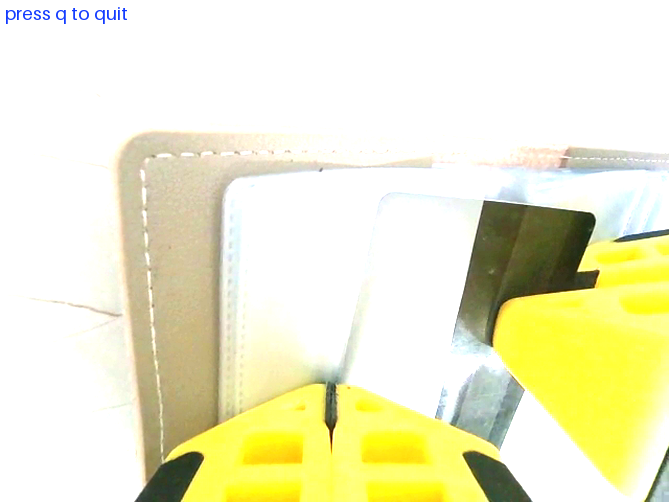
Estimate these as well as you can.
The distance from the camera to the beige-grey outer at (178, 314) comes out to 7.1 cm.
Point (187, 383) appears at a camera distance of 7.7 cm.
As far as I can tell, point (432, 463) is 6.1 cm from the camera.
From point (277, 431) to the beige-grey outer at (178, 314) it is 2.6 cm.
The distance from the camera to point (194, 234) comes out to 6.8 cm.
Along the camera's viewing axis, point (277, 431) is 7.0 cm out.
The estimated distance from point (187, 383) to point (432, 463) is 4.5 cm.
